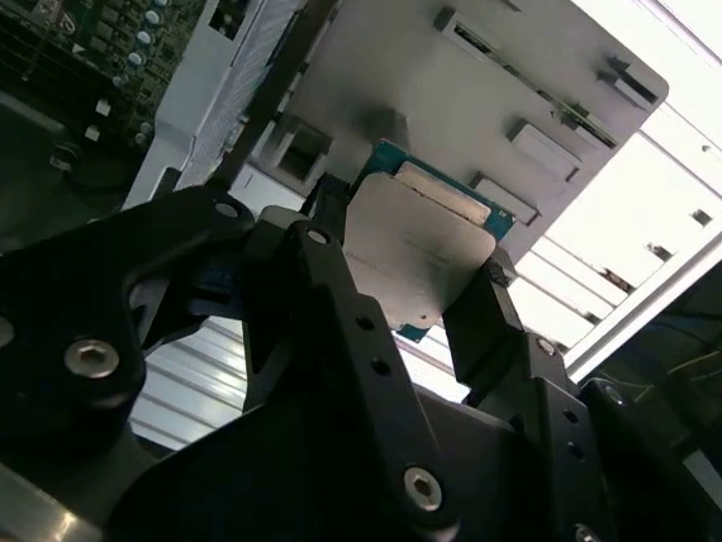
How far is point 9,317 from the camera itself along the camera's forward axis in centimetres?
6.4

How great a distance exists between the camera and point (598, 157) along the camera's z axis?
0.36 metres

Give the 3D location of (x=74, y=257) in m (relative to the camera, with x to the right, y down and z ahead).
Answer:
(-0.044, -0.002, 0.078)

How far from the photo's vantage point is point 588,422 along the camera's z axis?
0.314 feet

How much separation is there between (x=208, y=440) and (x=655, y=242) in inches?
16.83

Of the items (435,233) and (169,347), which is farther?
(169,347)

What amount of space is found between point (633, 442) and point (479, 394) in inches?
1.42

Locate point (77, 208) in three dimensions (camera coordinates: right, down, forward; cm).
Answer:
(-16.5, -3.7, 29.4)

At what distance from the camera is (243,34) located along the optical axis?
0.588ft

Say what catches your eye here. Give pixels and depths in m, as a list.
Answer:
- cpu [421, 243]: 0.142 m

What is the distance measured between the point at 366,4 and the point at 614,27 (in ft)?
0.54

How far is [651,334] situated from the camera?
1402 millimetres

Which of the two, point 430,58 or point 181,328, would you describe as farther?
point 430,58

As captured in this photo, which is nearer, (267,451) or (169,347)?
(267,451)

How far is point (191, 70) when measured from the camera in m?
0.18

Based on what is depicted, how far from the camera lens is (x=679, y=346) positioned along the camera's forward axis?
1423 millimetres

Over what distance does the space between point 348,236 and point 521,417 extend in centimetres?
6.8

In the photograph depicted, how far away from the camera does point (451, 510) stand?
0.06 meters
